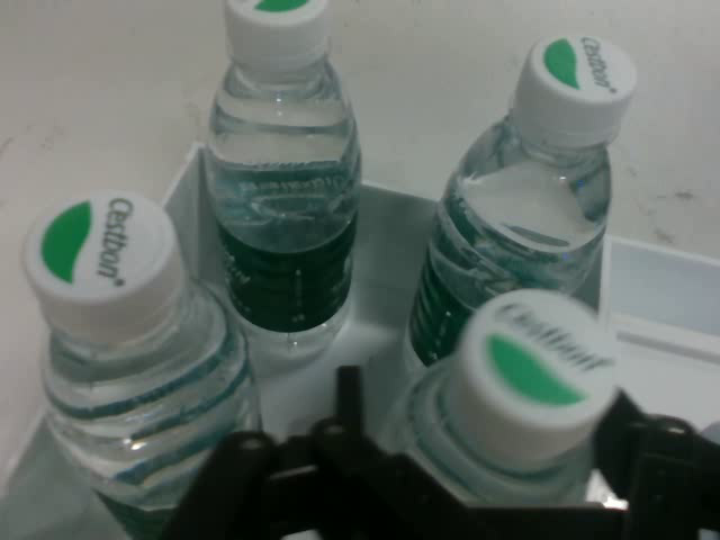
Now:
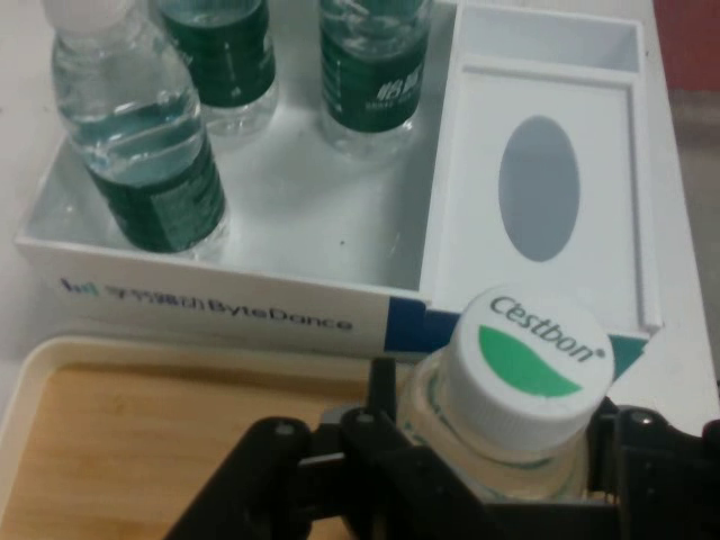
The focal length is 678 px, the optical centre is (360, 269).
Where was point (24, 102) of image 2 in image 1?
[25, 282]
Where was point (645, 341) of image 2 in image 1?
out of view
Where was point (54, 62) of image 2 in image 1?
[49, 363]
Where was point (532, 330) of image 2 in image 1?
moved
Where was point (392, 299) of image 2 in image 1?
out of view
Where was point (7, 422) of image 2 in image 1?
out of view
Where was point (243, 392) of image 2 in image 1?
out of view
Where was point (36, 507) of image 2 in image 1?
out of view
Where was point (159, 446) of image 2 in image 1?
out of view
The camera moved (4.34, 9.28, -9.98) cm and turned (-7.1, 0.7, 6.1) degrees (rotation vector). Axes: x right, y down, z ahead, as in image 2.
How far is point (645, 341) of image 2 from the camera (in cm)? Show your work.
In image 1: out of view, so can't triangulate
Depth by eye ≈ 30.8 cm
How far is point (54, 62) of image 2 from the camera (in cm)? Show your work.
In image 1: (49, 363)
Lens distortion: small
With the camera's turn undone = (49, 363) rotated by (7.1, -0.7, -6.1) degrees = (50, 311)
Disparity in y = 311 − 62 = 249 px
Pixels from centre = 311 − 269 = 42 px
Depth = (focal length × move down − pixels from centre × move ahead) ÷ disparity = (678 × 9.28 − 42 × (-9.98)) ÷ 249 = (6291.84 − (-419.16)) ÷ 249 = 6711 ÷ 249 = 27.0 cm
